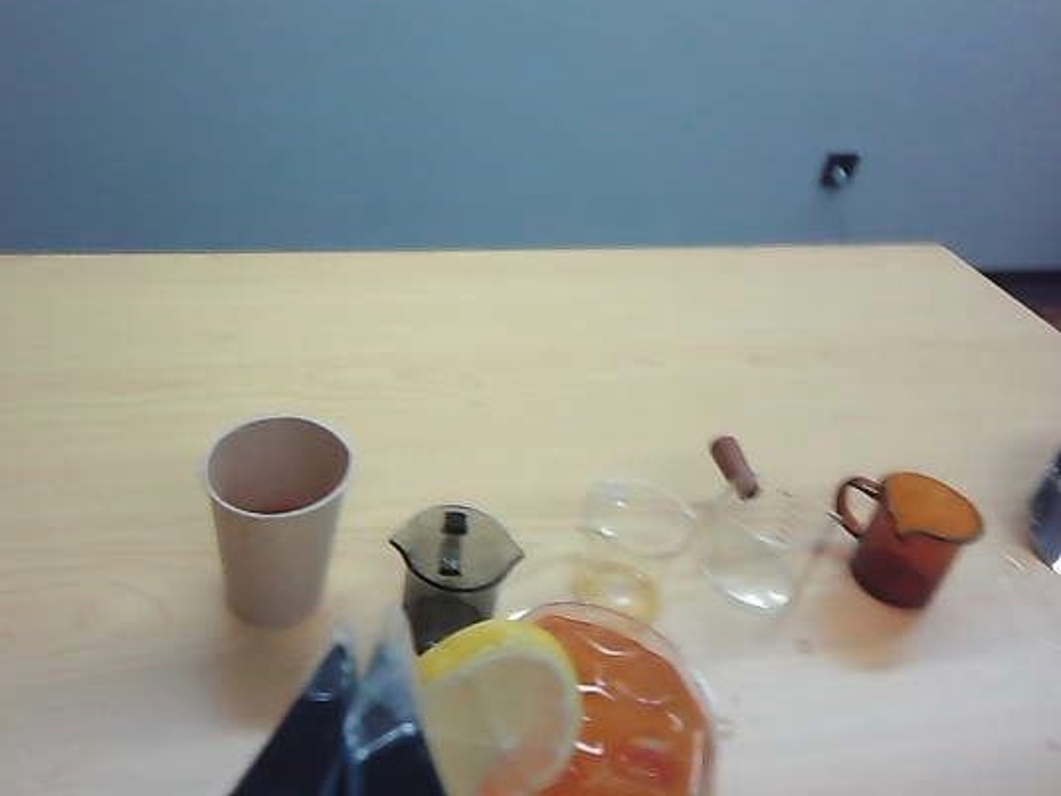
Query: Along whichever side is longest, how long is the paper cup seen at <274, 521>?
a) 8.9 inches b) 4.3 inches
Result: b
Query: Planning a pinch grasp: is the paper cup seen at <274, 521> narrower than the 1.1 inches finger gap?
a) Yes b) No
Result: b
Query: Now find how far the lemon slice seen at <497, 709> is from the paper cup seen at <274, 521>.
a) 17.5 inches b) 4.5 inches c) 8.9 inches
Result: c
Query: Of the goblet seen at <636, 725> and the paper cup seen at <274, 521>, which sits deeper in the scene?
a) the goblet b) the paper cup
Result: b
